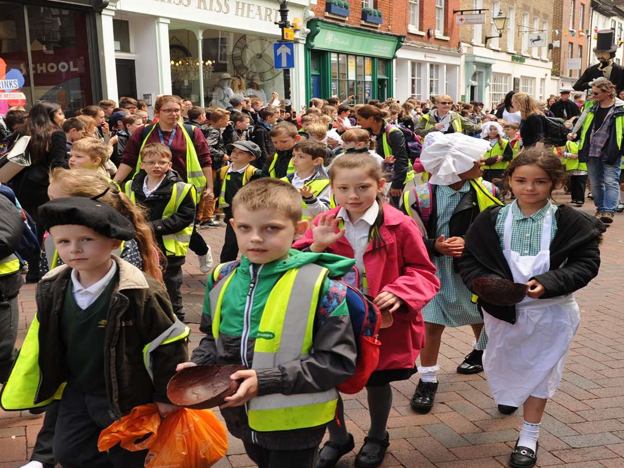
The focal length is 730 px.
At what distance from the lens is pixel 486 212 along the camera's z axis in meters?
3.75

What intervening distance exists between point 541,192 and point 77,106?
1070 centimetres

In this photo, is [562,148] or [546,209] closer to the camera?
[546,209]

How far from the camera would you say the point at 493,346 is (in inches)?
152

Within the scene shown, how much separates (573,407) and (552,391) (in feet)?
2.77

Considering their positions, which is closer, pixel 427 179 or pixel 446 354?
pixel 427 179

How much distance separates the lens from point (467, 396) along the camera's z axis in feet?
15.1

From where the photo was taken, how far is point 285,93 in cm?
1417

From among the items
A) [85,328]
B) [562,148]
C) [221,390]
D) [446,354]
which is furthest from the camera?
[562,148]

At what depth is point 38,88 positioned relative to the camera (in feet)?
38.8

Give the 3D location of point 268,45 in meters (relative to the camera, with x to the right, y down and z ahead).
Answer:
(-1.15, -4.92, 19.19)

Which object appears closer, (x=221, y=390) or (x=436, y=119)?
(x=221, y=390)

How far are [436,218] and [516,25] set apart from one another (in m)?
33.7

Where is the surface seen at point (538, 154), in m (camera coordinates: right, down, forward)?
(1.06, -0.37, 3.61)

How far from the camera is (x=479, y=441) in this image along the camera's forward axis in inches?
158

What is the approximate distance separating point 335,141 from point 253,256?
6.84 metres

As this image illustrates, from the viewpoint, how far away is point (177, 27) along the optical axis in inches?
606

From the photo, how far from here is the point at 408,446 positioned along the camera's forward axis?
390cm

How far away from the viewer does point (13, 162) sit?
621cm

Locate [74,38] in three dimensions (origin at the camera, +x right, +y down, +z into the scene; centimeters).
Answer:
(-411, -339, 1234)

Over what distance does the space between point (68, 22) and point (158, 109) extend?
21.5ft

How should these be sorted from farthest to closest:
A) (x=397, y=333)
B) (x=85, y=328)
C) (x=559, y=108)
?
(x=559, y=108), (x=397, y=333), (x=85, y=328)

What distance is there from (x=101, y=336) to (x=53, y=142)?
4.14 m
